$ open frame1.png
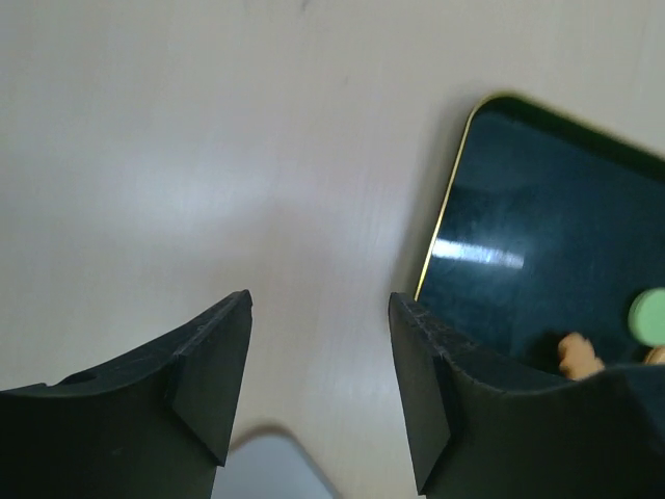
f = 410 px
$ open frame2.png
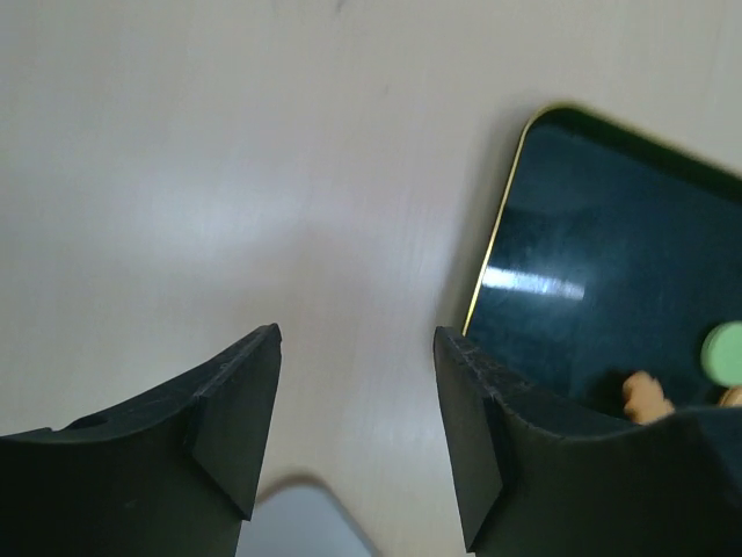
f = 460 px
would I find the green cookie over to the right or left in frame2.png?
right

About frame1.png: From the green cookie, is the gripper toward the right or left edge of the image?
left

